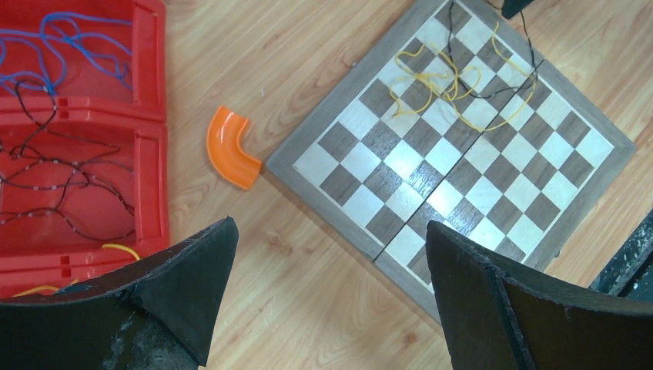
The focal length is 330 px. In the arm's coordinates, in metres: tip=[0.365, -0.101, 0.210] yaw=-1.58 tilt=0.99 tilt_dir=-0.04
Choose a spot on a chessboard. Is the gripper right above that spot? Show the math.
Chessboard: at (388, 171)
Where the gripper would land: (320, 222)
Gap right in the picture ~ 0.067 m
Gap up in the picture ~ 0.052 m
Picture right, in the arm's axes = (cos(yaw), sin(yaw)) = (cos(-1.58), sin(-1.58)) = (-0.009, -1.000)
Picture up, in the arm's axes = (-sin(yaw), cos(yaw)) = (1.000, -0.009)
Move = gap right * picture right + gap up * picture up = 0.067 * (-0.009, -1.000) + 0.052 * (1.000, -0.009) = (0.051, -0.067) m
Target = tip + move = (0.365, -0.101) + (0.051, -0.067) = (0.416, -0.168) m
Distance to move = sqrt(0.051**2 + (-0.067)**2) = 0.084 m
Lined up (within 0.02 m)? 0.084 >= 0.02, so no
